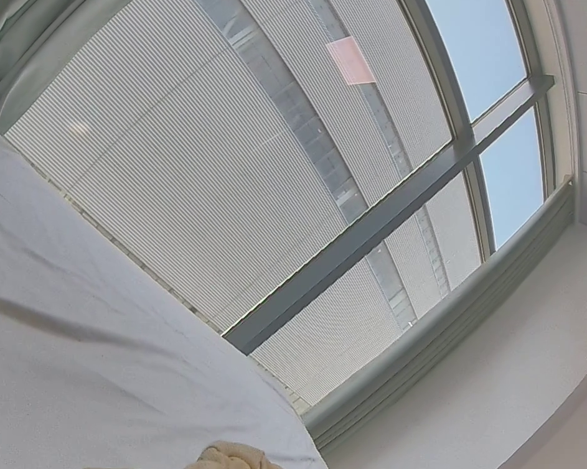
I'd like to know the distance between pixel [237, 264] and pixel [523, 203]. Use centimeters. It's about 199.7cm.
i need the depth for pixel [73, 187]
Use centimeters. I'd estimate 100.0cm.
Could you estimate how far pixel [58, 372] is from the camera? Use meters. Roughly 0.353m.
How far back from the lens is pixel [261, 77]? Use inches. Close to 47.6in.
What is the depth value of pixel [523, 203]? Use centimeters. The depth is 205.4cm.
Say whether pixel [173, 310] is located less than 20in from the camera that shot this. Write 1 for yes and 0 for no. 0
